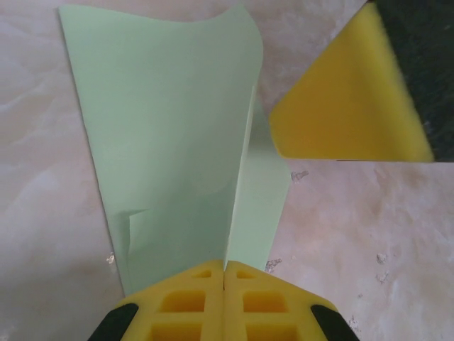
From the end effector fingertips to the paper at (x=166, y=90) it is 3.5in.
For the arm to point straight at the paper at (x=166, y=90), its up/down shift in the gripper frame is 1.9in up.
